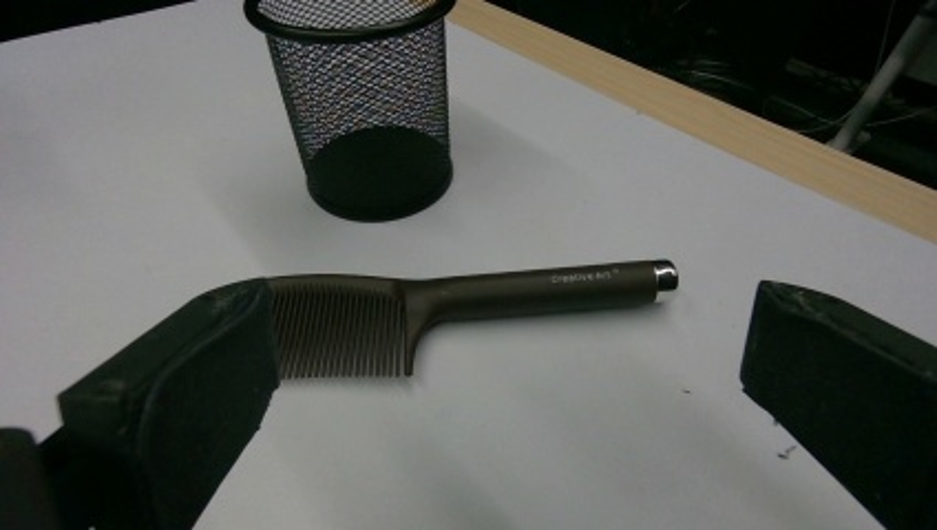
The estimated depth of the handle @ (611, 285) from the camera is 8 inches.
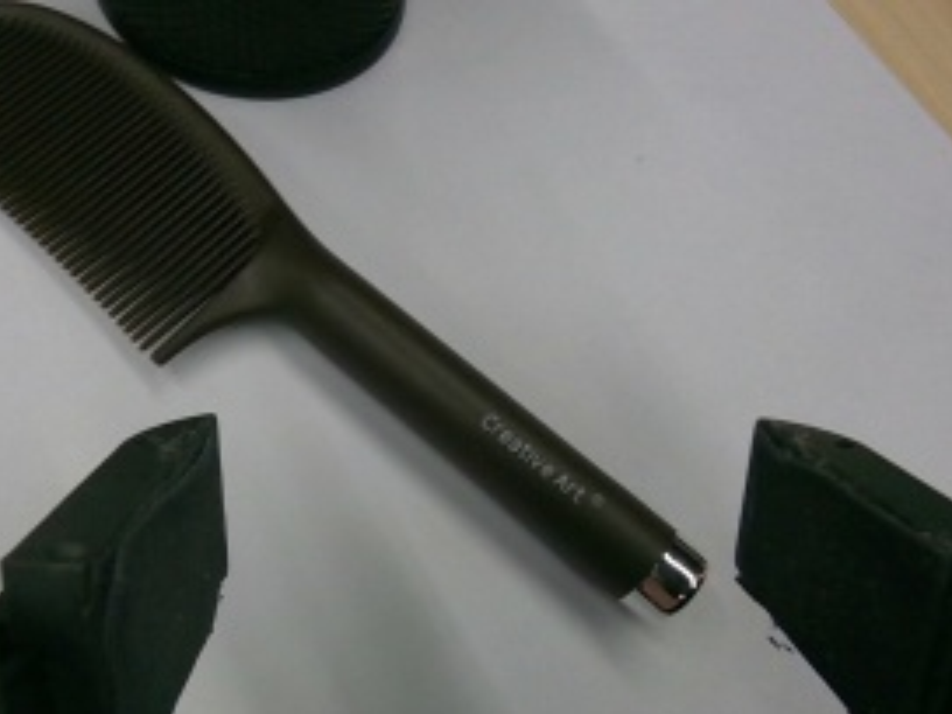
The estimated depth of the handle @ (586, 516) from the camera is 6 inches.
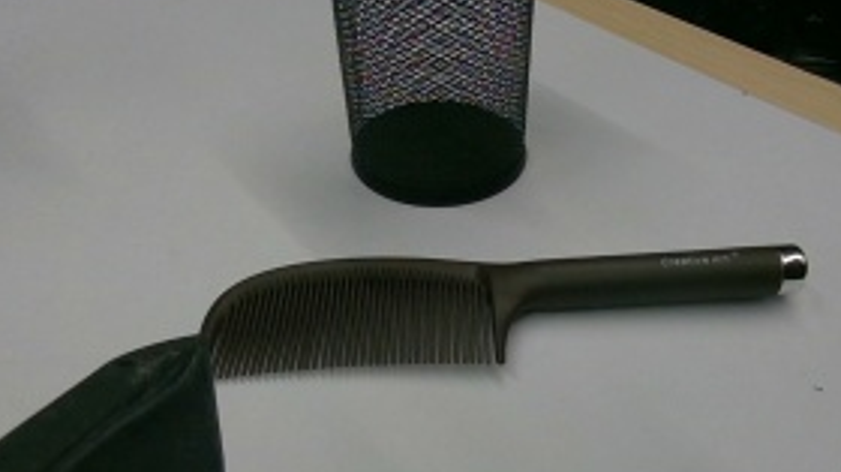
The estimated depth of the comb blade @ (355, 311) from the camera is 9 inches.
